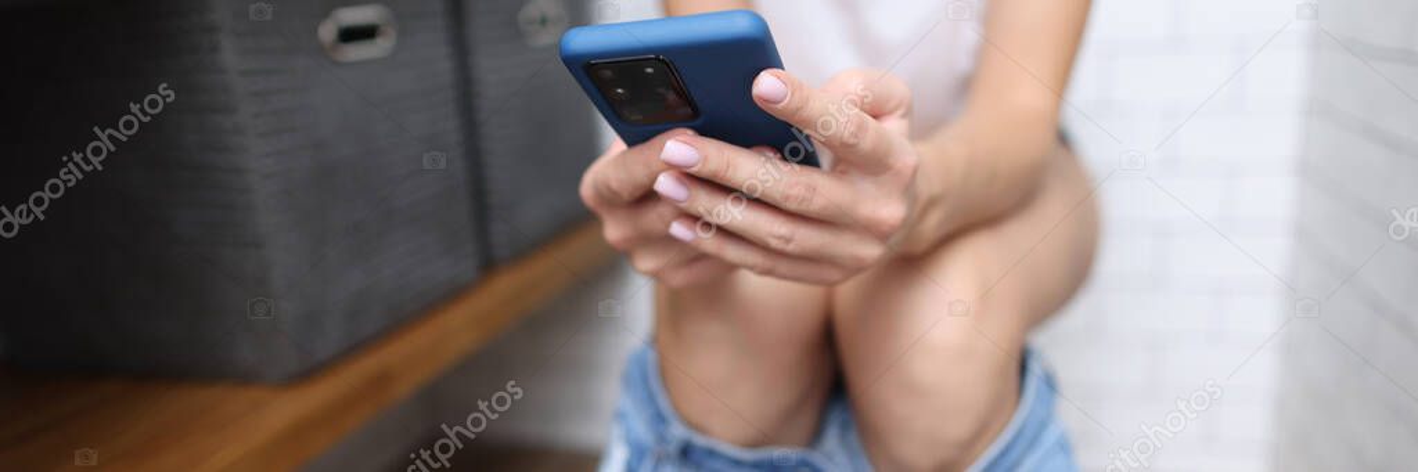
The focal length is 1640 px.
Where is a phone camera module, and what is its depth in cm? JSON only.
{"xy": [643, 92], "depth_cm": 63.6}
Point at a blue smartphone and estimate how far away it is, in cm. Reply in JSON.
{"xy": [684, 78], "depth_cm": 62.2}
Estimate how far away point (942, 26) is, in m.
0.918
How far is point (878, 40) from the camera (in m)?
0.952
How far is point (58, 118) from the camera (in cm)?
82.8
